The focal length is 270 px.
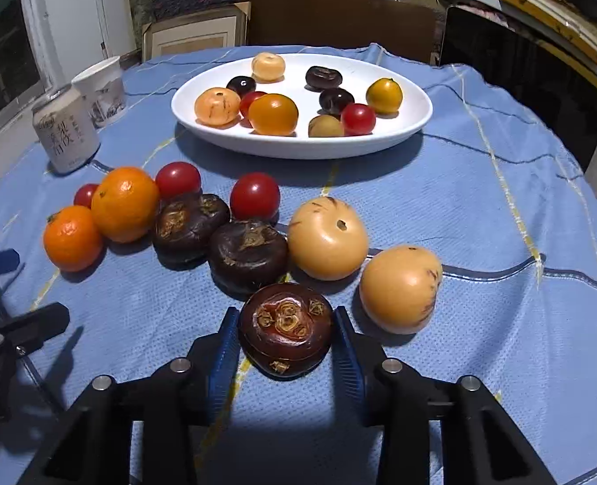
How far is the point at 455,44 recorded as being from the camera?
732 mm

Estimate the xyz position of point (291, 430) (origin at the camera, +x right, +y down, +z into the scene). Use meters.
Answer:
(-0.002, 0.080, 0.096)

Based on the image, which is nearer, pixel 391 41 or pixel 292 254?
pixel 292 254

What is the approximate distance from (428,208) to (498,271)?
0.066 meters

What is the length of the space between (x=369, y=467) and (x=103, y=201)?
189 millimetres

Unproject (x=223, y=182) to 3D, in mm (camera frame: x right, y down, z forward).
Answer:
(-54, -43, 187)

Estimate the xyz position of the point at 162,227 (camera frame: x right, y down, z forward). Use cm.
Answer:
(-7.4, -0.8, 13.5)

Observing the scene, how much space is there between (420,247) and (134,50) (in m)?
1.734

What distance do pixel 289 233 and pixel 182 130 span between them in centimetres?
18.9

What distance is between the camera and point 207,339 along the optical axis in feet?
0.301

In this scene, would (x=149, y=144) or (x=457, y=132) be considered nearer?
(x=149, y=144)

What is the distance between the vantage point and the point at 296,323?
0.346 feet

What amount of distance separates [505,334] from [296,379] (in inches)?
4.24

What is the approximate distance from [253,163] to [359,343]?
15.7 centimetres

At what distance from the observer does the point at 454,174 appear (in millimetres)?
202

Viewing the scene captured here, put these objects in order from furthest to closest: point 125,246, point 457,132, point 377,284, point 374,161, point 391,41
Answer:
point 391,41 > point 457,132 > point 374,161 > point 125,246 > point 377,284

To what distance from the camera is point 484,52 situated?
69.8 centimetres

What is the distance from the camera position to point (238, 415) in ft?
0.325

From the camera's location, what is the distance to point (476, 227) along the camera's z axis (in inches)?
6.53

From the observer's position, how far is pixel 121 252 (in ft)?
0.490

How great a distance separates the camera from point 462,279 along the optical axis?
0.141 metres

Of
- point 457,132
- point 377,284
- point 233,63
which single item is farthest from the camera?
point 233,63

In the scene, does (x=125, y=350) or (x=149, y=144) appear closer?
(x=125, y=350)
